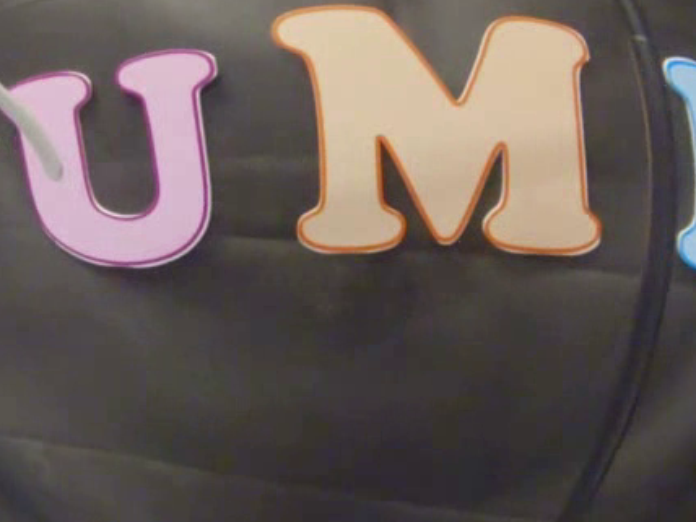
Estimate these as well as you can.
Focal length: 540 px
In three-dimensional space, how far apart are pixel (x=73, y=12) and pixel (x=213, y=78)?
8.7 inches
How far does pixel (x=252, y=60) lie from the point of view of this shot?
21.0 inches
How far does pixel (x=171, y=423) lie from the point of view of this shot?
22.9 inches
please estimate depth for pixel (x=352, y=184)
21.7 inches
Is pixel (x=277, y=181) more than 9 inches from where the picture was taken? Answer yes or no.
Yes
